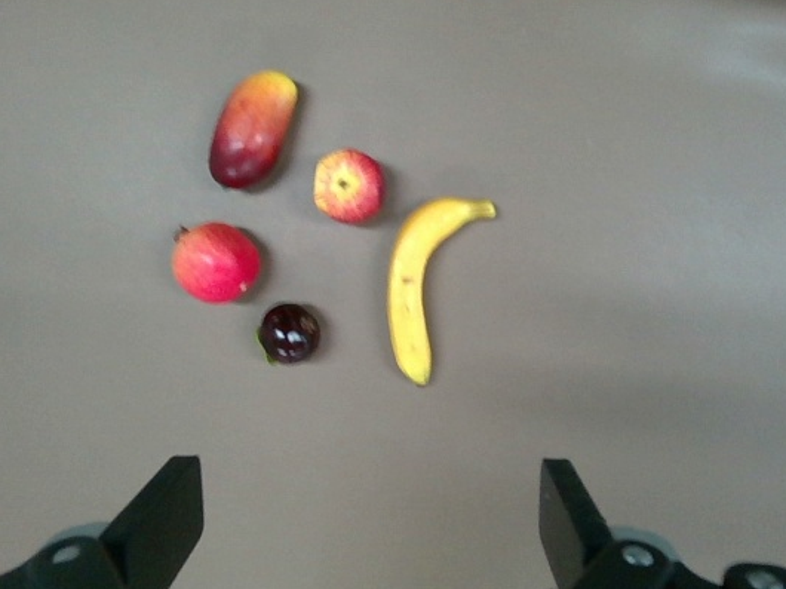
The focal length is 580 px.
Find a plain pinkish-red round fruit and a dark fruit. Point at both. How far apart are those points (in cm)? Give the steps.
Plain pinkish-red round fruit: at (215, 260), depth ≈ 53.0 cm
Dark fruit: at (288, 334), depth ≈ 54.6 cm
Difference across the image ≈ 9.5 cm
Depth difference = 54.6 − 53.0 = 1.6 cm
Straight-line distance = √(difference across the image² + depth difference²) = √(9.5² + 1.6²) = 9.6 cm
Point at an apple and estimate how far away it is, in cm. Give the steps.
Position in the image: (350, 181)
Opposite edges: (349, 149), (349, 223)
Apparent span = 223 − 149 = 74 px
Actual span ≈ 6.7 cm
Depth = focal length × actual span ÷ apparent span = 580 × 6.7 ÷ 74 = 52.5 cm
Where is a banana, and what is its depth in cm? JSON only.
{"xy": [439, 218], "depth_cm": 54.9}
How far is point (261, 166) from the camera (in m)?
0.55
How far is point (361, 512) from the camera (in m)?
0.60
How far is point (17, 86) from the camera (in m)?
0.60
